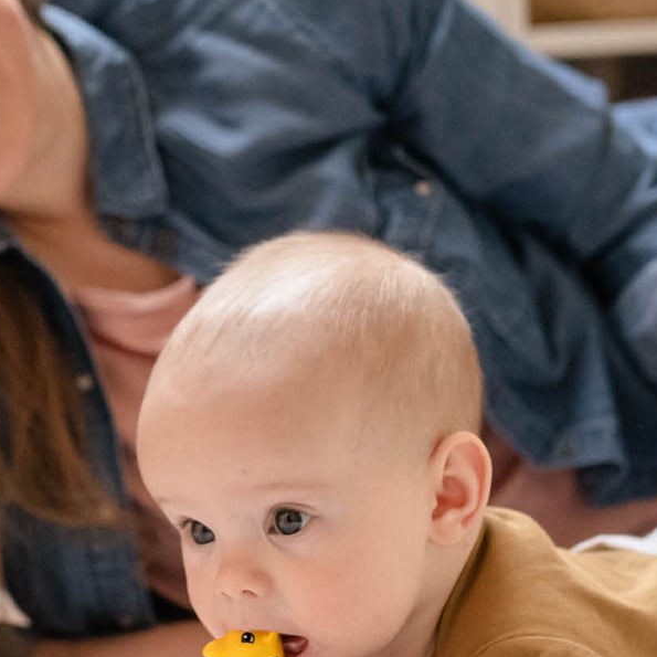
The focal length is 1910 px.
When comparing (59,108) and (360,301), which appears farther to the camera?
(59,108)

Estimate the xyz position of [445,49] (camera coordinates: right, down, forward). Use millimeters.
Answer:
(88, -209, 1444)

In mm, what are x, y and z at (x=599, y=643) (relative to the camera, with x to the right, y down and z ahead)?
(127, 148, 898)

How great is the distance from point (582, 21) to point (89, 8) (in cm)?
85

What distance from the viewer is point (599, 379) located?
1.44m

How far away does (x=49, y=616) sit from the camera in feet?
4.63

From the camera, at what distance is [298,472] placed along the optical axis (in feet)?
2.65

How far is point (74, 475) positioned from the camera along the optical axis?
53.2 inches

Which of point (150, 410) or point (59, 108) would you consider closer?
point (150, 410)

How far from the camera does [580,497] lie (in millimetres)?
1479

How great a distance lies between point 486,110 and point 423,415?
64 centimetres

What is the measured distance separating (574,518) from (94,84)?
19.2 inches

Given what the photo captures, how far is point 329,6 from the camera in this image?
143 centimetres

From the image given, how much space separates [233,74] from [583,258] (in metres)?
0.32

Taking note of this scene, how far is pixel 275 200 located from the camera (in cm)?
139

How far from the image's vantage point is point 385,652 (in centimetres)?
90

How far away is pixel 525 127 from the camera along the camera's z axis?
4.77ft

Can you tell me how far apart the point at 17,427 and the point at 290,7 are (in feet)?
1.22

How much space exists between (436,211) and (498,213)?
0.09 meters

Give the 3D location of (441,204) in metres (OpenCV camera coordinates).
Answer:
(0.08, -0.09, 1.43)
